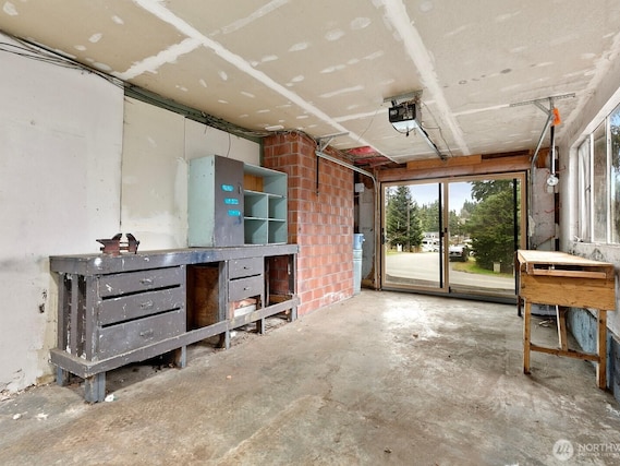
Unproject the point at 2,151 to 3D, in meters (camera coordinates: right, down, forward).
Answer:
(-2.09, -0.56, 2.08)

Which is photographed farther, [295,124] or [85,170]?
[295,124]

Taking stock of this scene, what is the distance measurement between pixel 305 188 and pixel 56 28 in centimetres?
298

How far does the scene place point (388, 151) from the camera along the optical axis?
527cm

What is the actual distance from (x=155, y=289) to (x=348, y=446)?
1.74 meters

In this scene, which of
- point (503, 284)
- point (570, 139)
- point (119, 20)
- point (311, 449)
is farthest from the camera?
point (503, 284)

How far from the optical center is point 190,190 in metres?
3.37

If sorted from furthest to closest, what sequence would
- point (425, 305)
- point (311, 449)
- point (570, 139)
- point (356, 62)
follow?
point (425, 305)
point (570, 139)
point (356, 62)
point (311, 449)

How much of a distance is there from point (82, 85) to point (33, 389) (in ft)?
7.69

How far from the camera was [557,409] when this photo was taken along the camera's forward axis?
2046 mm

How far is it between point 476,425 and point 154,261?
7.99ft

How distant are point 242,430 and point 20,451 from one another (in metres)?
1.13

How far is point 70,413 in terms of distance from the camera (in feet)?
6.33

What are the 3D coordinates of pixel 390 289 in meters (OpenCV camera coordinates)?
(1.62, 1.14, 6.26)

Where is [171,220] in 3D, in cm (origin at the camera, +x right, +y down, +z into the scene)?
(-146, -13, 324)

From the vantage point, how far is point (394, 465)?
60.0 inches

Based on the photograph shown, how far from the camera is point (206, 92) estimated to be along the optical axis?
301 cm

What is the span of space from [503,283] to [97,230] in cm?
752

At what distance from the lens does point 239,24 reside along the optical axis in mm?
2010

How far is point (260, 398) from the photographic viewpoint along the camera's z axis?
214 cm

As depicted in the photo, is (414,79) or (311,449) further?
(414,79)

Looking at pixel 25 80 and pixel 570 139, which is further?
pixel 570 139

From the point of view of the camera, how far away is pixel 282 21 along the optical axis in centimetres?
198
